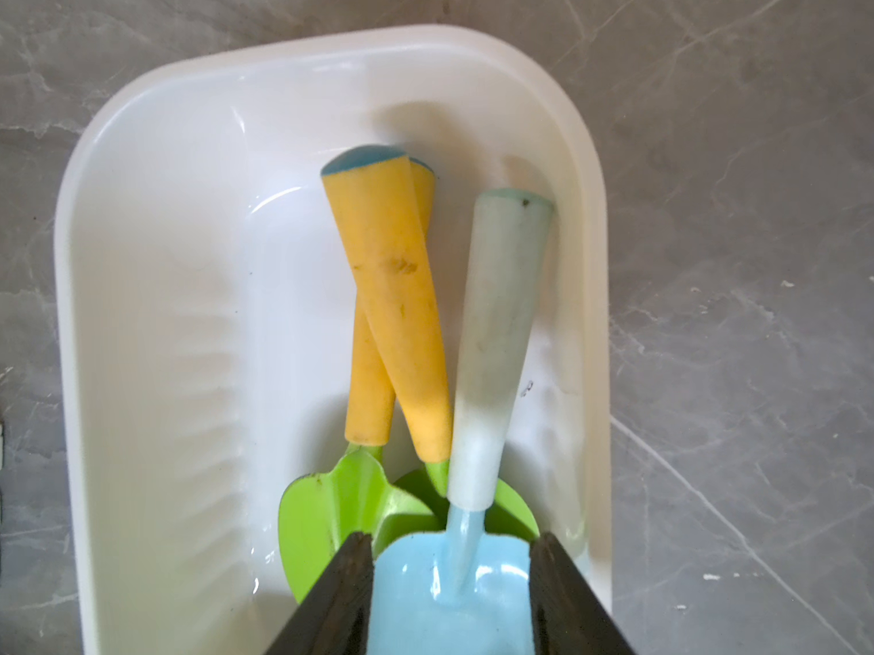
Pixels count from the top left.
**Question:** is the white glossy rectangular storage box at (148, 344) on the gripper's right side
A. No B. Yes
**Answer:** A.

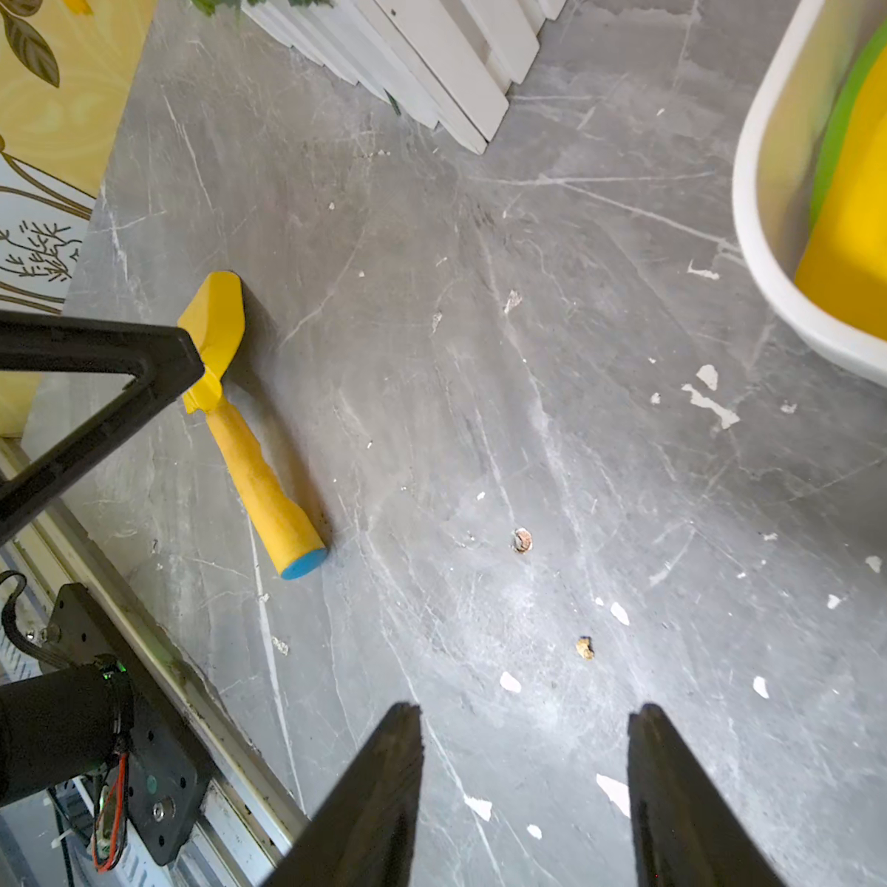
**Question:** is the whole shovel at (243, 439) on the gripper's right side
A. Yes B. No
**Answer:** B.

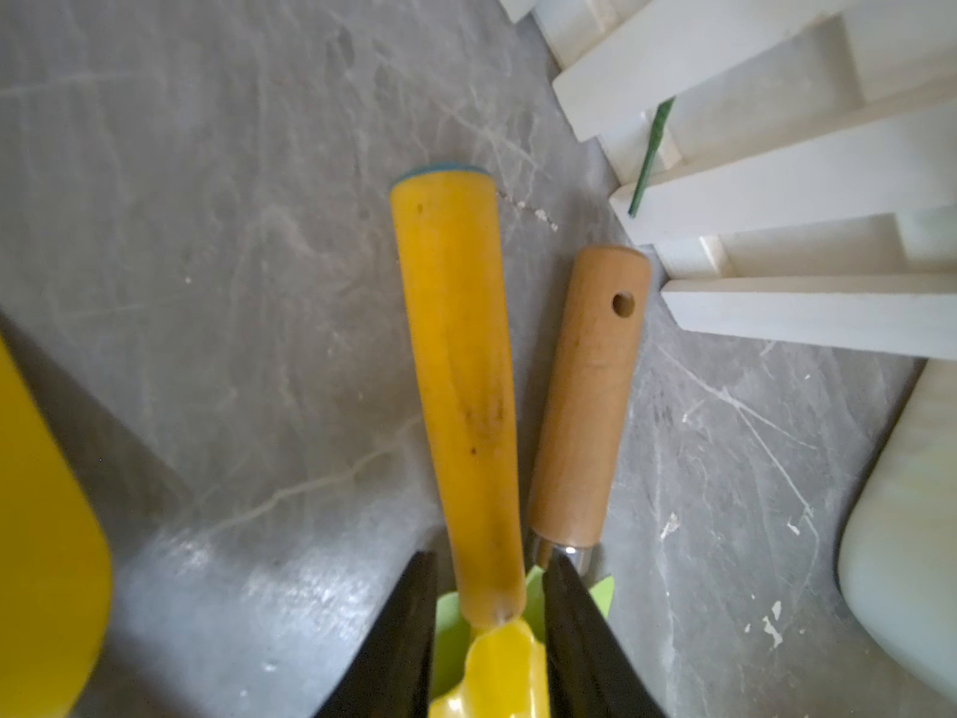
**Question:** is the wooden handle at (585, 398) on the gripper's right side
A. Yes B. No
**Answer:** A.

